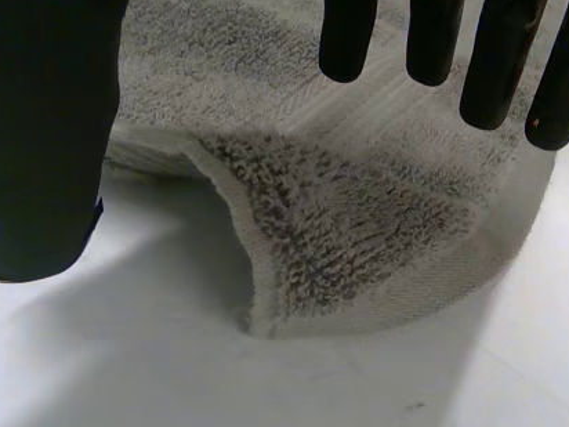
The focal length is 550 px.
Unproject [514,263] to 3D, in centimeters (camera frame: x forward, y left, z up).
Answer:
(19.2, -8.4, -1.8)

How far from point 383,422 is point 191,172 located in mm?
92

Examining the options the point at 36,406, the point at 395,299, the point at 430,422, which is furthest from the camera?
the point at 395,299

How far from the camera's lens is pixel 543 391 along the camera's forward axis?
15.1 centimetres

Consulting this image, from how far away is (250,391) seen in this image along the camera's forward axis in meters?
0.127

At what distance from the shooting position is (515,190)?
0.730ft

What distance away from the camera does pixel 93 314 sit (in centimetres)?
13.1

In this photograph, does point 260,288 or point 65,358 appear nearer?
point 65,358

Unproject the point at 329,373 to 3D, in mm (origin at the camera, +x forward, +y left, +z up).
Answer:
(137, -11, -41)

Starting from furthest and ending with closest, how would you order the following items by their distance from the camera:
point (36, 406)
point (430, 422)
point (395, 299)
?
point (395, 299), point (430, 422), point (36, 406)

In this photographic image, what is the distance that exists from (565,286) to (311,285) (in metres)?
0.102

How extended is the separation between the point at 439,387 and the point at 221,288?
64 mm

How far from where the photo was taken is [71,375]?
11.9 centimetres

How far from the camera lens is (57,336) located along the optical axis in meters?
0.125

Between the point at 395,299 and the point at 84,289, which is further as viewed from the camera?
the point at 395,299

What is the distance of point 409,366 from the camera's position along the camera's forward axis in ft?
0.474

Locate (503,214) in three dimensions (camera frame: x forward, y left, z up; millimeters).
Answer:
(206, -86, -1)

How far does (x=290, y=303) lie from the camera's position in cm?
14.9

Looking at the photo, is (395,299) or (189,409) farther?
(395,299)

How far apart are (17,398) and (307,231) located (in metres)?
0.088

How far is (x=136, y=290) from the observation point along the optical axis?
0.456 feet

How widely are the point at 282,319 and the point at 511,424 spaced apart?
6.8 centimetres
